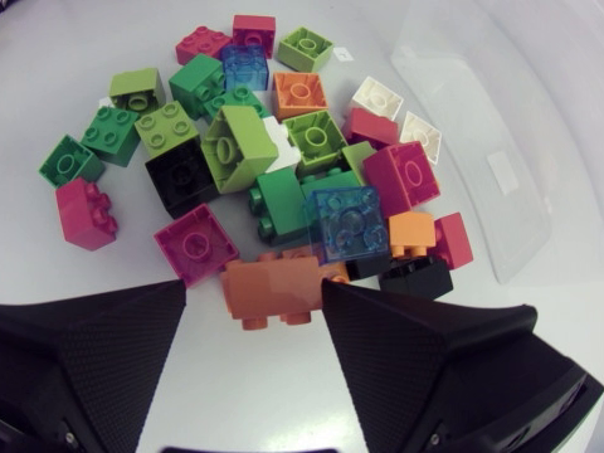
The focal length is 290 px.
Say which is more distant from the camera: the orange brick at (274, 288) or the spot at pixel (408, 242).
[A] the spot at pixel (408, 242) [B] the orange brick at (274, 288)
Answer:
[A]
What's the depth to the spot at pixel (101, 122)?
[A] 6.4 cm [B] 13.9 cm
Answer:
[B]
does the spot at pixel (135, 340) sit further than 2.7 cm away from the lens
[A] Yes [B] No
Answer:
[A]
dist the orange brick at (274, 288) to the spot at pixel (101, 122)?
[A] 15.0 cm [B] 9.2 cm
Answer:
[A]
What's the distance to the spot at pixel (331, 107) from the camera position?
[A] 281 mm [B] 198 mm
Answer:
[B]
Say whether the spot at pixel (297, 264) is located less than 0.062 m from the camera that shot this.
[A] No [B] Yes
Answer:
[A]
